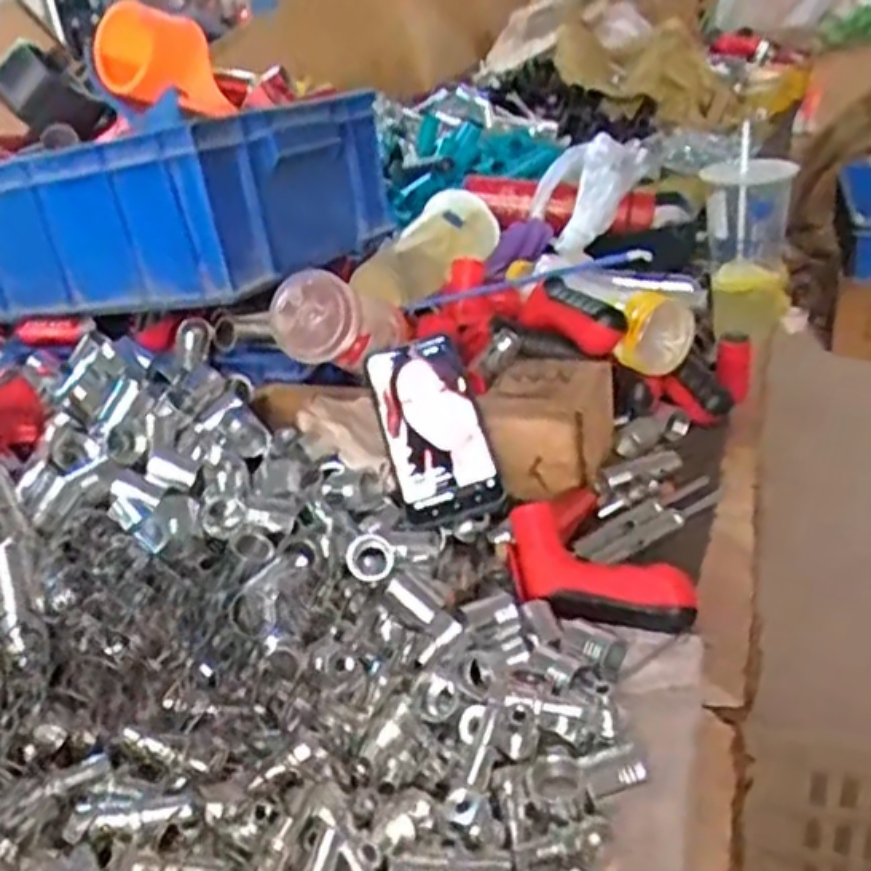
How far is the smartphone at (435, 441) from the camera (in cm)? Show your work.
Edge pixels: (407, 344), (460, 522)
Actual size across the view ≈ 14.0 cm
Apparent size = √((460 − 407)² + (522 − 344)²) = 186 px
Focal length ≈ 910 px
Distance from the camera = focal length × actual size / apparent size = 910 × 14.0 / 186 = 68.5 cm
